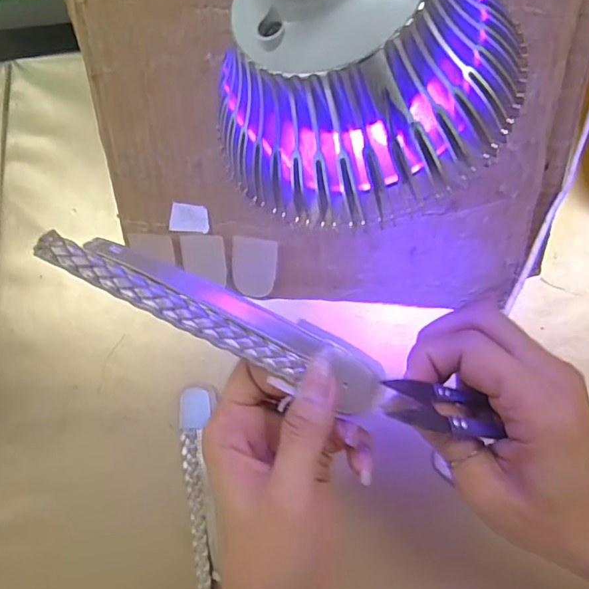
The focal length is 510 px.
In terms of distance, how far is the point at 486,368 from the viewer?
0.20 metres

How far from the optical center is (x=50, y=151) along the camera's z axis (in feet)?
1.45

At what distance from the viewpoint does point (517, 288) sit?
12.73 inches

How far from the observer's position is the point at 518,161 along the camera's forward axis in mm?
319

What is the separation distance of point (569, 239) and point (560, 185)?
0.174 feet

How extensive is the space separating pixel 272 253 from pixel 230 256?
1.27 inches

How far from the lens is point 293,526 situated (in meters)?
0.20

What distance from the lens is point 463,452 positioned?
8.51 inches

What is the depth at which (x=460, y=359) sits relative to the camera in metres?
0.20

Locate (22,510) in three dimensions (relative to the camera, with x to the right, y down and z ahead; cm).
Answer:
(-21.1, 16.7, 40.1)

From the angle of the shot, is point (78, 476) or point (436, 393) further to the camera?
point (78, 476)

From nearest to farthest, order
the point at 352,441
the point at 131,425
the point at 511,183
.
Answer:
the point at 352,441 → the point at 511,183 → the point at 131,425

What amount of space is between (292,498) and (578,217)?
0.30 metres

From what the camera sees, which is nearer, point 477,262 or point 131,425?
point 477,262

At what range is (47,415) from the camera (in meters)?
0.41

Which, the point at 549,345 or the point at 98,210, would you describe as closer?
the point at 549,345

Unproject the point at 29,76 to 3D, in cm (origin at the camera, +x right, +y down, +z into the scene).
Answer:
(-23.2, -19.1, 45.2)

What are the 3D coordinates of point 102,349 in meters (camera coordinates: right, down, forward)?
(-0.150, 0.043, 0.403)

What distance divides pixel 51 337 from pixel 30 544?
159 mm

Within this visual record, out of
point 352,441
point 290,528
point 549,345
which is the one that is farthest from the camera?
point 549,345

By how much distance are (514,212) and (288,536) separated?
0.811 feet

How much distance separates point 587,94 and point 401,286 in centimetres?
16.6

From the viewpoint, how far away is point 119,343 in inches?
15.84
